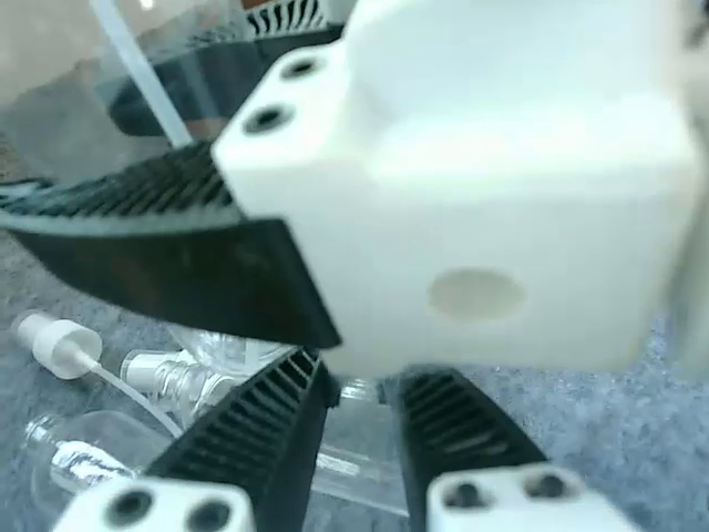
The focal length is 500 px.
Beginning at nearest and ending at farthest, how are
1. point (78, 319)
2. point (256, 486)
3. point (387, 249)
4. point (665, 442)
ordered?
point (387, 249)
point (256, 486)
point (665, 442)
point (78, 319)

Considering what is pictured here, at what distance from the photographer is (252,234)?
0.201 feet

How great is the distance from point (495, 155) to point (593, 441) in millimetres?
160

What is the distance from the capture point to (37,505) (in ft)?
0.610

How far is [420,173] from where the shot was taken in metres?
0.055

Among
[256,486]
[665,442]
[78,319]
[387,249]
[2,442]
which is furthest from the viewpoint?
[78,319]

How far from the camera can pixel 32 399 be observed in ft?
0.705

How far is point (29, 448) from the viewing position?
0.660ft

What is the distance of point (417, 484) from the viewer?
8.4 centimetres

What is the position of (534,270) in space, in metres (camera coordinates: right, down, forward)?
(0.021, 0.001, 0.059)

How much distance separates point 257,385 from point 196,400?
82 mm

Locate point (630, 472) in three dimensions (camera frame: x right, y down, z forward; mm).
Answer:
(94, 70, 170)

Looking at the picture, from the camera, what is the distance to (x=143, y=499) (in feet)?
0.247

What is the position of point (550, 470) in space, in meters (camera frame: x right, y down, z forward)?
(0.031, 0.032, 0.079)

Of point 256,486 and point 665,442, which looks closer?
point 256,486

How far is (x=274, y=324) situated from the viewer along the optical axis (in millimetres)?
69

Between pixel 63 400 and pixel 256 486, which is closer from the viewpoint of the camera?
pixel 256 486

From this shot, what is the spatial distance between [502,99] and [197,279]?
0.044 meters

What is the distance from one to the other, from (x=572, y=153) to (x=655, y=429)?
167 mm

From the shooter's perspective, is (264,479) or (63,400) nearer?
(264,479)

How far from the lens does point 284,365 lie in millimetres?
117

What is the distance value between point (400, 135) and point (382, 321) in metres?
0.025
